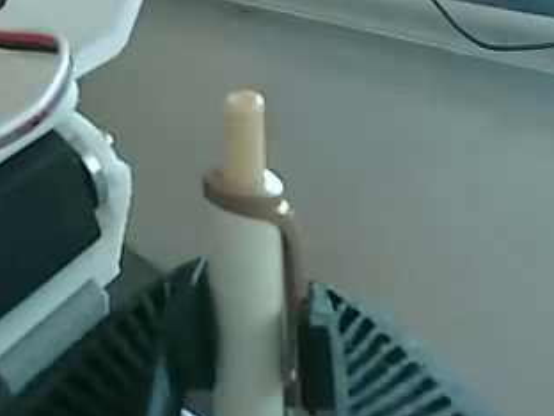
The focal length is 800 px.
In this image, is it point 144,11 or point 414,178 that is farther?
point 144,11

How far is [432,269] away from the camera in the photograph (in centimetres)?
53.6

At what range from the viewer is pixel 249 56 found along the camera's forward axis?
61.2 cm

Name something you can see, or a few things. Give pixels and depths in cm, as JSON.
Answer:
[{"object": "beige pen", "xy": [247, 246], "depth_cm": 11.7}]

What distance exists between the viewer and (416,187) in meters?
0.533

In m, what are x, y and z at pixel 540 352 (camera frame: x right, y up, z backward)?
(0.161, -0.088, -0.492)

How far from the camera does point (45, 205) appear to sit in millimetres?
133

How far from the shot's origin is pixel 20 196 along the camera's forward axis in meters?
0.128

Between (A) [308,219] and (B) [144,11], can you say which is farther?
(B) [144,11]

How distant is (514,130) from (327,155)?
0.147 m

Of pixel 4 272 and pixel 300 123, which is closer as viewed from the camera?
pixel 4 272

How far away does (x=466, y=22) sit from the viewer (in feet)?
1.417

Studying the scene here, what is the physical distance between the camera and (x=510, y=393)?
1.674 ft

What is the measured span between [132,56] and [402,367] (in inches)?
25.06

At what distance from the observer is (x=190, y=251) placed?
0.695 m

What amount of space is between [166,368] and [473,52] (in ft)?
1.197

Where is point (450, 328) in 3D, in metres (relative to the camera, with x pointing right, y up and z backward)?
(0.114, -0.079, -0.533)

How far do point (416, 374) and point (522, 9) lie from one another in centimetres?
35.8
